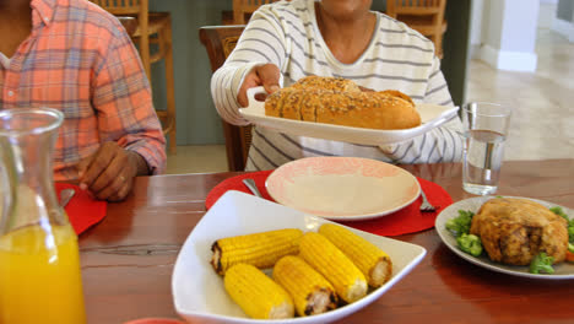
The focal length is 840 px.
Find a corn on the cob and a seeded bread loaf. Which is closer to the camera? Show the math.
Corn on the cob: pixel (254, 249), depth ≈ 107.3 cm
Seeded bread loaf: pixel (342, 104), depth ≈ 126.5 cm
Depths: 107.3 < 126.5
Closer to the camera: corn on the cob
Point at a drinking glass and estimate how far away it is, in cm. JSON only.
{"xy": [483, 145], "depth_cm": 140.2}
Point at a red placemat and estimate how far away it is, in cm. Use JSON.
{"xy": [377, 225], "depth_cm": 125.5}
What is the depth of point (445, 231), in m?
1.19
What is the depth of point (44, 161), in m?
0.92
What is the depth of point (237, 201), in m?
1.18
